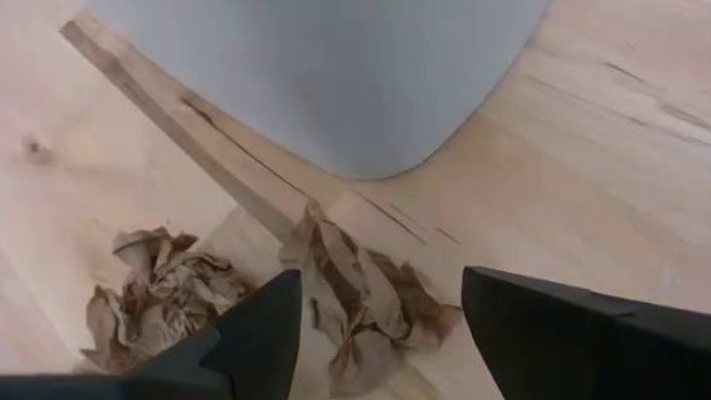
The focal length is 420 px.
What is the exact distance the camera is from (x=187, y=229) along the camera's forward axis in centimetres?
17.3

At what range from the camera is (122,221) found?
0.180 metres

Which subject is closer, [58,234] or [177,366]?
[177,366]

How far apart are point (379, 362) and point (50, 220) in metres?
0.166

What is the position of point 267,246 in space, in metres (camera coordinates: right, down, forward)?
(-0.035, 0.019, 0.165)

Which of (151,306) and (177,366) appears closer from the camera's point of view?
(177,366)

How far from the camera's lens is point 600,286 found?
0.140 m

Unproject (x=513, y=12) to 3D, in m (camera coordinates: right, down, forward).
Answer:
(0.065, -0.078, 0.175)

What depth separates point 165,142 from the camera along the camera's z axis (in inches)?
7.53

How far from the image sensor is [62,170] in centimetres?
19.6

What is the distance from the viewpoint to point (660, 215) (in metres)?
0.143

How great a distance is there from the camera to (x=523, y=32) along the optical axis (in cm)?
17.4

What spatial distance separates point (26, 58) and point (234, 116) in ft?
0.467

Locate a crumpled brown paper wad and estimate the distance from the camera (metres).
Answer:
[359,298], 0.141 metres

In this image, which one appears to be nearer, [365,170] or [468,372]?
[468,372]

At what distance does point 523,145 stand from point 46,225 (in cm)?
21.4

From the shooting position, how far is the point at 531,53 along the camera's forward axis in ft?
0.583

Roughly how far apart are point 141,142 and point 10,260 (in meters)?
0.080
